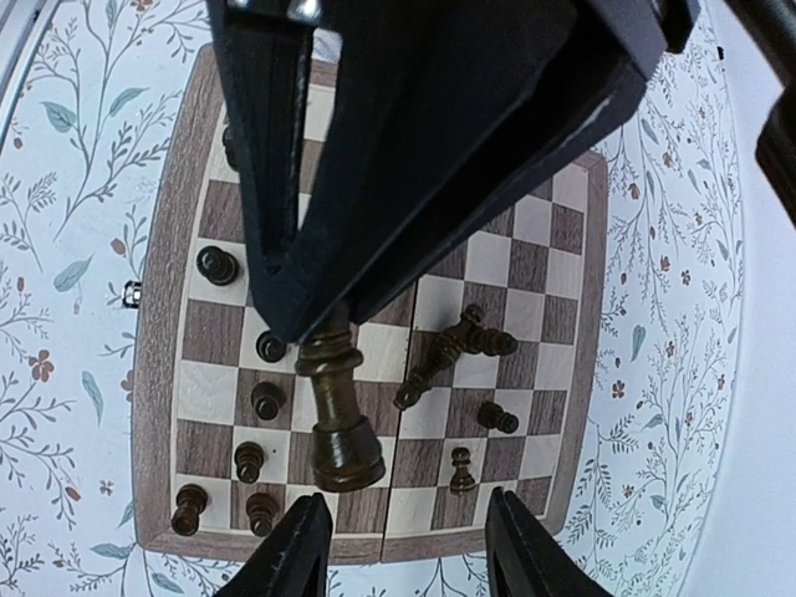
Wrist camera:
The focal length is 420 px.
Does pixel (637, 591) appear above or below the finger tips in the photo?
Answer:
below
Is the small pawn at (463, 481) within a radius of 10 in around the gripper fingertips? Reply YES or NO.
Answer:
YES
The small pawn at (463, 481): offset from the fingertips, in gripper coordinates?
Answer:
right by 1.4 in, down by 4.2 in, forward by 3.8 in
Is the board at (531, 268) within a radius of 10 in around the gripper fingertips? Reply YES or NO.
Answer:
YES
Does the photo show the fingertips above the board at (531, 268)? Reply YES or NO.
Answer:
NO
